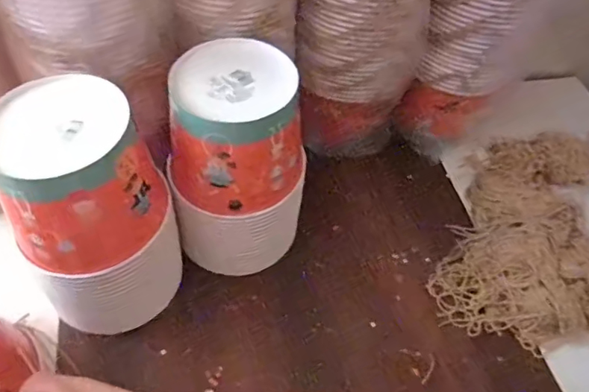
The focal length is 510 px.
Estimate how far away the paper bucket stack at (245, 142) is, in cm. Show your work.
Edges: (236, 38), (236, 277)
Actual size ≈ 28.4 cm
Size in the image = 277 - 38 = 239 px
Depth = focal length * actual size / size in the image = 510 * 28.4 / 239 = 60.6 cm
